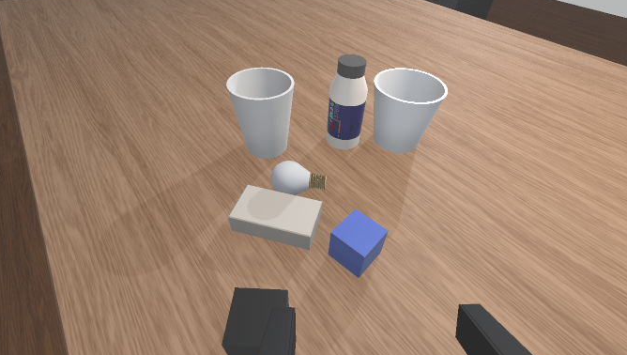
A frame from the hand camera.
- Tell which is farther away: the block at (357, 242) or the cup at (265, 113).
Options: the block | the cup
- the cup
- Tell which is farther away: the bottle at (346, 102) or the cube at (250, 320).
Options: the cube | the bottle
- the bottle
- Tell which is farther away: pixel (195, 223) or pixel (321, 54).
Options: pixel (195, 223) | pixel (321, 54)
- pixel (321, 54)
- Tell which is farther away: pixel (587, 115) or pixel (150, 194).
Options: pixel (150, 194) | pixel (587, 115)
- pixel (587, 115)
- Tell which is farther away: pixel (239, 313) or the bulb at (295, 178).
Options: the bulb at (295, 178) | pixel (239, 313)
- the bulb at (295, 178)
